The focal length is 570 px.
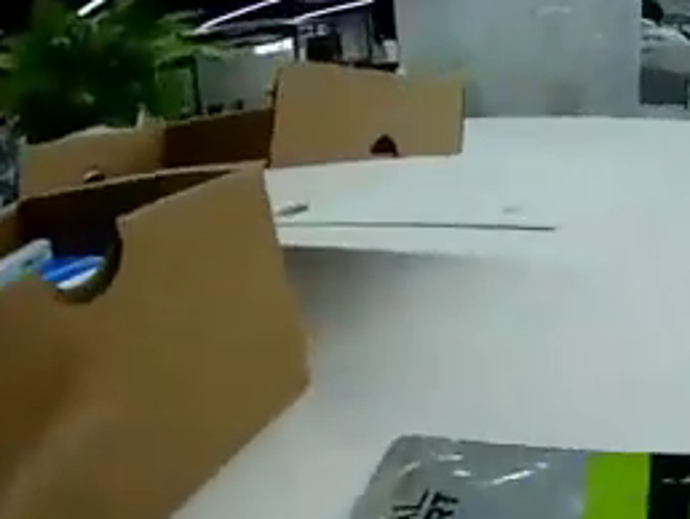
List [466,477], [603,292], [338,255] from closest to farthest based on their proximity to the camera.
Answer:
1. [466,477]
2. [603,292]
3. [338,255]

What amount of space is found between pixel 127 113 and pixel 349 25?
16.916 feet

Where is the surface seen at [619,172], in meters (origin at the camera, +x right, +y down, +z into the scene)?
(0.253, -0.088, 0.483)

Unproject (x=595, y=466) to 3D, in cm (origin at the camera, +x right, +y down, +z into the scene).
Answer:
(7.1, 6.1, 14.5)

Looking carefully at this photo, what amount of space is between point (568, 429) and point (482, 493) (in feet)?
0.141

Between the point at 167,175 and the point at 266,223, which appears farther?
the point at 167,175

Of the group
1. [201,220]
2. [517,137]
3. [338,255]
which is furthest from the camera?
[517,137]

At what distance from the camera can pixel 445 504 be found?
0.488 ft

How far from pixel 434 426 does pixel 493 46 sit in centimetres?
103.4

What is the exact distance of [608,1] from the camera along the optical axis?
0.923 meters

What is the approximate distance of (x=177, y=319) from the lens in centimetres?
18.1

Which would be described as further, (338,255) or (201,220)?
(338,255)

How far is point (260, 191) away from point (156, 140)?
0.331 metres

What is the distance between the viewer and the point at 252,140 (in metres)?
0.420

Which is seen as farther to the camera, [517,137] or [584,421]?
[517,137]

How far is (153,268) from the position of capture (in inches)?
6.78

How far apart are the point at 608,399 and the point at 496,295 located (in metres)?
0.108

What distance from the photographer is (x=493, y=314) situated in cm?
26.2

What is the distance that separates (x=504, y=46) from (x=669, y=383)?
101.2 centimetres

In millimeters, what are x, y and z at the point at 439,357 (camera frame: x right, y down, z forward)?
(40, 42, 235)

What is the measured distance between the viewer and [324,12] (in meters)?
5.426

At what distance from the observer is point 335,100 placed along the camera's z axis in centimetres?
22.5

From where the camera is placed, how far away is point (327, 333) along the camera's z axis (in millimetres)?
280
